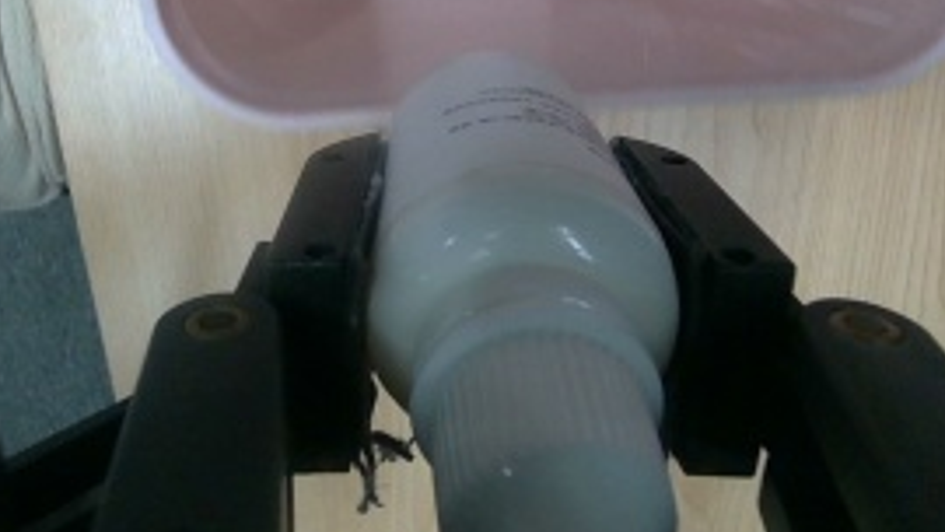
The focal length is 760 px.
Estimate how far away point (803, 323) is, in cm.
7.1
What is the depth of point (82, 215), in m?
0.278
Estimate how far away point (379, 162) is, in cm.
10.4
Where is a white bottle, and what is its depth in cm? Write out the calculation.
Pixel: (526, 288)
Edges: (369, 318), (673, 323)
Size in the image = √((673 - 369)² + (323 - 318)²) = 304 px
True size ≈ 3.1 cm
Depth = focal length · true size / size in the image = 760 · 3.1 / 304 = 7.8 cm
